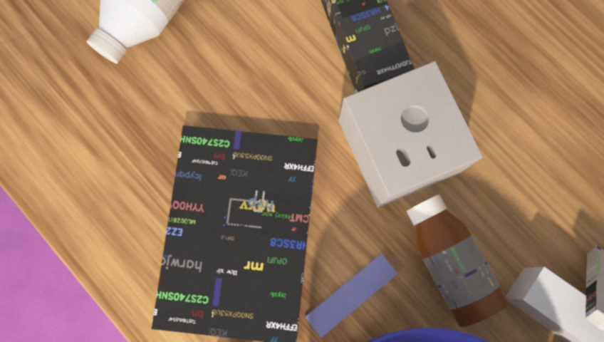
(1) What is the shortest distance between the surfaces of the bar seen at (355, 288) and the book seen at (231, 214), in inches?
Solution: 0.2 inches
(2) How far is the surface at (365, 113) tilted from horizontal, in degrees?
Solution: 0 degrees
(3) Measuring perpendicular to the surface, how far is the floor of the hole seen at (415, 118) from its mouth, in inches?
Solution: 0.2 inches
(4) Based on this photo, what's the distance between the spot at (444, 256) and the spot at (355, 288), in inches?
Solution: 3.1 inches
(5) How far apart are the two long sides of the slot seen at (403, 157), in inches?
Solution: 0.3 inches
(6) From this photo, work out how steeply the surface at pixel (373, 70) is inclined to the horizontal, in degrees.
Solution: 0 degrees
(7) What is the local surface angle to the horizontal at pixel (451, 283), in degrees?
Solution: 43 degrees
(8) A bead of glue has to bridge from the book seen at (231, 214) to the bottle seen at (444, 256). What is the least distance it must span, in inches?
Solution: 3.1 inches
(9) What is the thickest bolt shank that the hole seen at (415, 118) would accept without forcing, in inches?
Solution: 0.9 inches
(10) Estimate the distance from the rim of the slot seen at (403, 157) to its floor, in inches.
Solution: 0.4 inches
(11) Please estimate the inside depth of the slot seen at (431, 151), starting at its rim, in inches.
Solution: 0.3 inches
